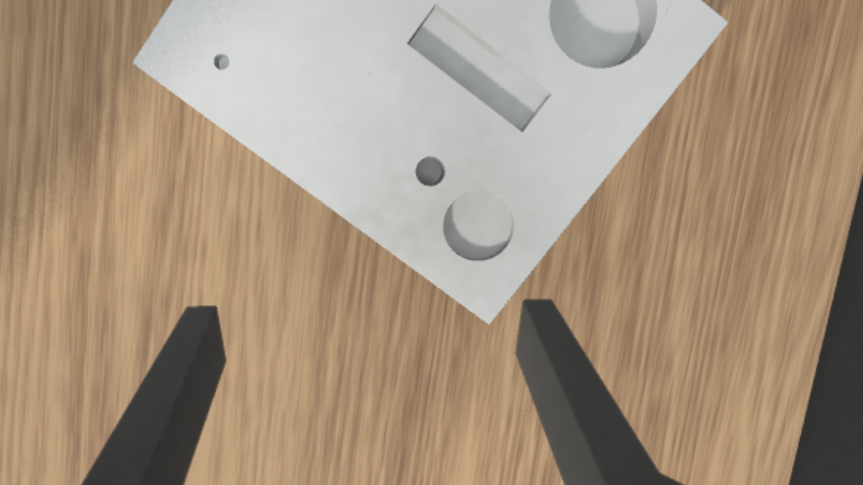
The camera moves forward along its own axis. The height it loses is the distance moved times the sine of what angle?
81 deg

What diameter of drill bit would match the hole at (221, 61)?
7 millimeters

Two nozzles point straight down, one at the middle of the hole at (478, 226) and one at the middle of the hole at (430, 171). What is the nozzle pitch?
36 millimeters

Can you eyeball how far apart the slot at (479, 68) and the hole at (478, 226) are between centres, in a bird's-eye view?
74 millimeters

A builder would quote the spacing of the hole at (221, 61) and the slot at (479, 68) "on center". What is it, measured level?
122 millimeters

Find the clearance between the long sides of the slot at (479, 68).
22 millimeters

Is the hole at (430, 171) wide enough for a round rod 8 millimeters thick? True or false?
true

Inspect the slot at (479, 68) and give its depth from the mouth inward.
10 millimeters

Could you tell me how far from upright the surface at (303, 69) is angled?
90 deg

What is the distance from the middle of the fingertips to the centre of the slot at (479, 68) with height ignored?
88 millimeters

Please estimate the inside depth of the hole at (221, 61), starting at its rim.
7 millimeters

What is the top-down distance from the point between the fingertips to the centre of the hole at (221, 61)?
112 millimeters

